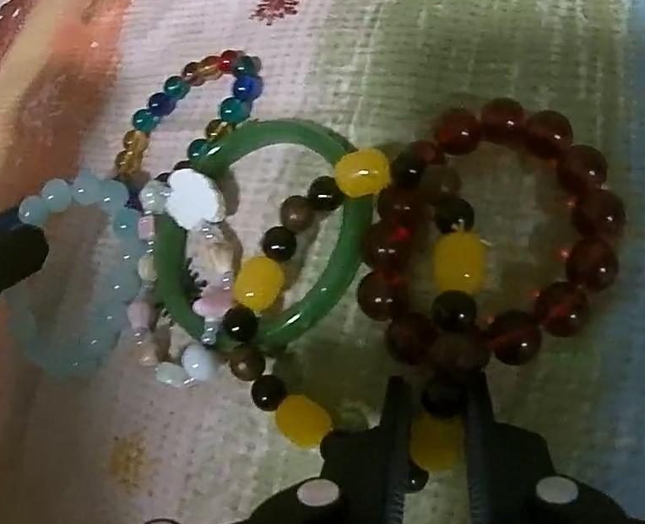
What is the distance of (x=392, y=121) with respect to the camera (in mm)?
152

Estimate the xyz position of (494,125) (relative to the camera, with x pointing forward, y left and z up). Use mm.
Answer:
(132, -45, 38)

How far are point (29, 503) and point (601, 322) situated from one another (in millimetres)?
221

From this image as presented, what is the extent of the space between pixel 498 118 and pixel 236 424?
0.11 meters

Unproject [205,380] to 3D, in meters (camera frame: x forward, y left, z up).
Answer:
(0.144, 0.034, -0.033)

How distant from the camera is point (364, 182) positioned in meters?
0.13

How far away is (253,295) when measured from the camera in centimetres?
14.0

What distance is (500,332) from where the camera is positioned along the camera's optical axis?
0.383 feet

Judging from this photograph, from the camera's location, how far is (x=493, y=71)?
0.14 metres

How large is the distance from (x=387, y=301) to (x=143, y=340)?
86 mm

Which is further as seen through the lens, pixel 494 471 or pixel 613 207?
pixel 613 207

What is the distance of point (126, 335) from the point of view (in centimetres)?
17.3

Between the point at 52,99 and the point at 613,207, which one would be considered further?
the point at 52,99

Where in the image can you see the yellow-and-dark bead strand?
(259,285)

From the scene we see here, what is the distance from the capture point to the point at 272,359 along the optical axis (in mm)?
146

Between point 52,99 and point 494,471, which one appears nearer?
point 494,471

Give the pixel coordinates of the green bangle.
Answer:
[262, 229]

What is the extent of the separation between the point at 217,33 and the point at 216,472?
0.542 ft

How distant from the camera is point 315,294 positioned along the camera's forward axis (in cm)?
14.0
